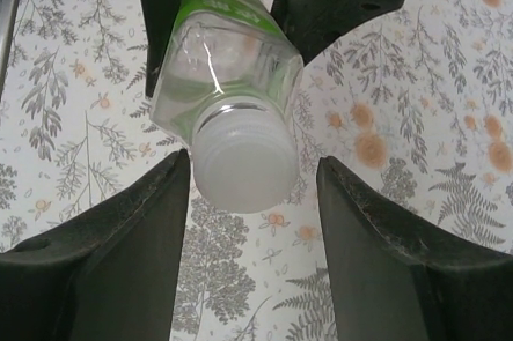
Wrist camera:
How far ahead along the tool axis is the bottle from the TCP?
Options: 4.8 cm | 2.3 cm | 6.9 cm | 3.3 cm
3.3 cm
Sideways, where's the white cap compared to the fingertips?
0.2 cm to the left
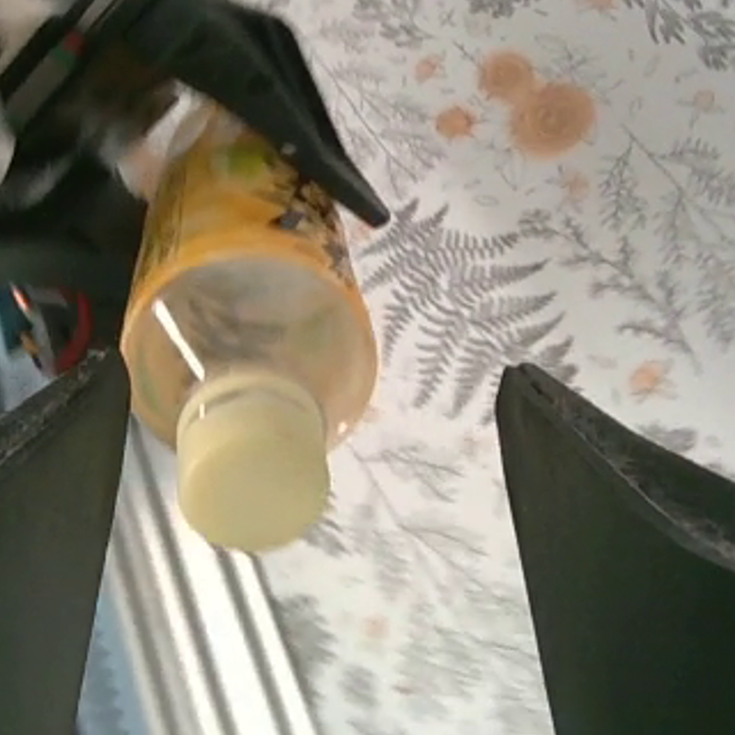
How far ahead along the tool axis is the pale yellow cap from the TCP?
0.6 cm
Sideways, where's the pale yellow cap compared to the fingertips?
1.1 cm to the left
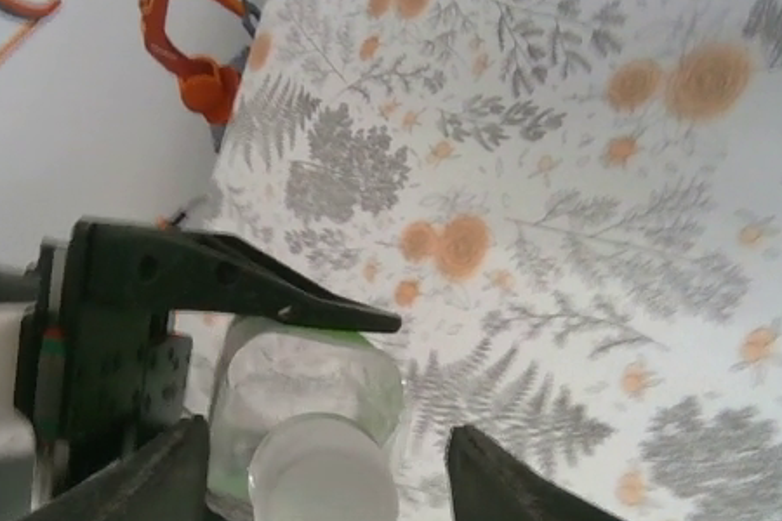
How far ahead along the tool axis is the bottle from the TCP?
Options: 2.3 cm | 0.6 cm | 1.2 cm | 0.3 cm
2.3 cm
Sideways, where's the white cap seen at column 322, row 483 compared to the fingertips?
0.1 cm to the left
